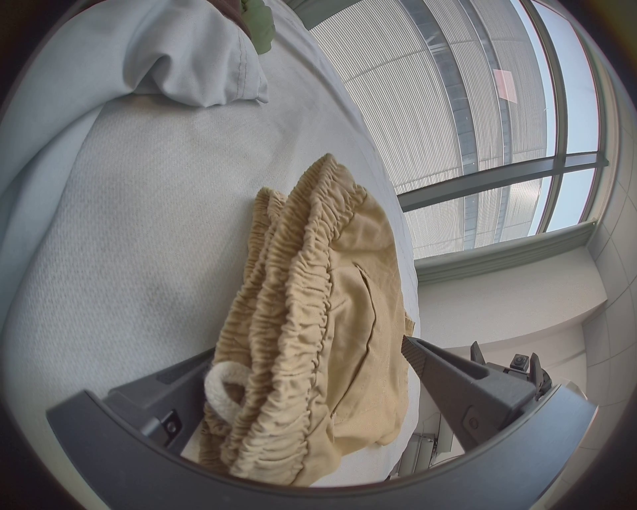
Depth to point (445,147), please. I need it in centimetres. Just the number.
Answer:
90.4
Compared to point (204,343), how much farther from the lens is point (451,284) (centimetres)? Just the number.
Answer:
157.6
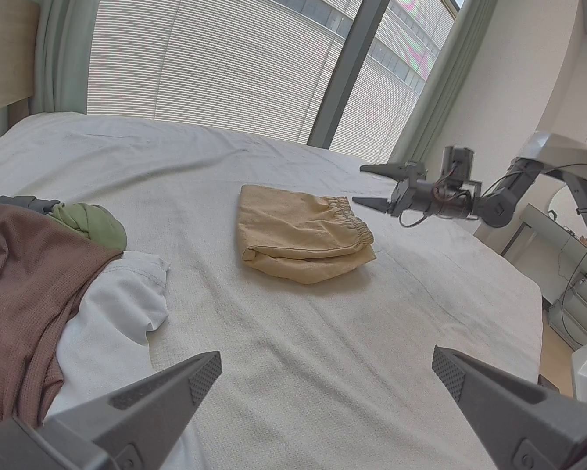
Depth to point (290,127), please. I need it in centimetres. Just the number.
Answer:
136.0
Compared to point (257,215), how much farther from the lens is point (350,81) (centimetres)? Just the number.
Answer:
82.9
